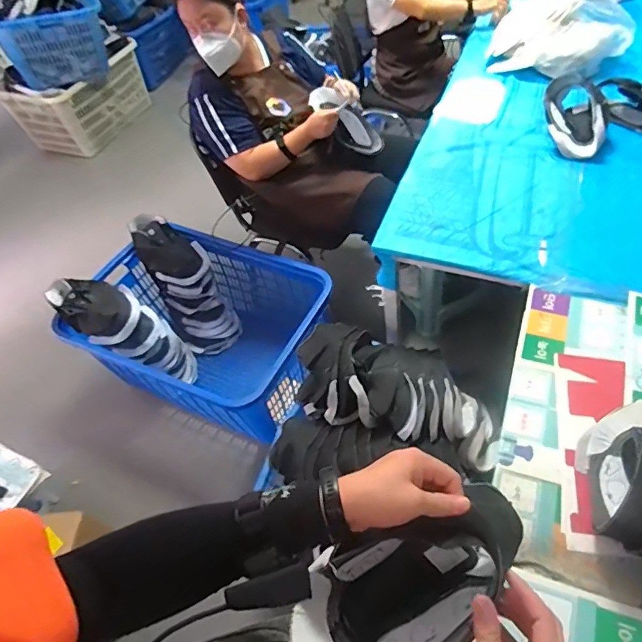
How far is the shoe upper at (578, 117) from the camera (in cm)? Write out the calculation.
Opposite edges: (577, 74), (577, 160)
Physical size ~ 26.6 cm
Size in pixels = 160 - 74 = 86 px
Focal length ~ 480 px
Depth = focal length * physical size / size in pixels = 480 * 26.6 / 86 = 148.5 cm
